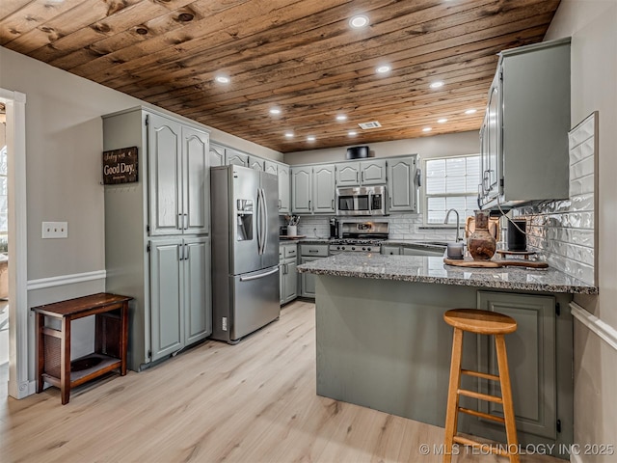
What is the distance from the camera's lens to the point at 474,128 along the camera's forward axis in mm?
4551

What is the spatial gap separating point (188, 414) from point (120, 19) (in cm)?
253

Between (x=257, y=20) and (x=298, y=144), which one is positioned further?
(x=298, y=144)

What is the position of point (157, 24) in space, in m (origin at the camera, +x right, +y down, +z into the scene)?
(-0.96, -1.31, 2.09)

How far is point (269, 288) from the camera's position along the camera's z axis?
394cm

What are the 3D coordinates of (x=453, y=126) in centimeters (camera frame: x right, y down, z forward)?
(196, -141, 445)

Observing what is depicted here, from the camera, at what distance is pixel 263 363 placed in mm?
2928

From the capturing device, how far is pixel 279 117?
399 centimetres

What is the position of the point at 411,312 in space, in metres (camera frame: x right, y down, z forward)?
(0.64, 0.50, 2.05)

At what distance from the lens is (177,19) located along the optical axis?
2.04 meters

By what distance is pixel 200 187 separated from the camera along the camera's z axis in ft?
10.9

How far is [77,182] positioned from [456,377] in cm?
308

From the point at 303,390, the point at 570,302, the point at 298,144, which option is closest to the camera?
the point at 570,302

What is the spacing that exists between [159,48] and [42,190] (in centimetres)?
138

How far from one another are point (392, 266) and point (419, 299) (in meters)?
0.26

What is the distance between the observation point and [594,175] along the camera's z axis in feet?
4.75

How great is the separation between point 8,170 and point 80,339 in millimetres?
1405

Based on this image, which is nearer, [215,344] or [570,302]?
[570,302]

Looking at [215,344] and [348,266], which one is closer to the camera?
[348,266]

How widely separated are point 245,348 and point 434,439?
1937 mm

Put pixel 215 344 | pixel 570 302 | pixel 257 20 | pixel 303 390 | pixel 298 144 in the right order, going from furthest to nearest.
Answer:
pixel 298 144
pixel 215 344
pixel 303 390
pixel 257 20
pixel 570 302

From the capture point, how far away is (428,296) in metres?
2.00

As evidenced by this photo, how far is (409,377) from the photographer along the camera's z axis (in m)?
2.06
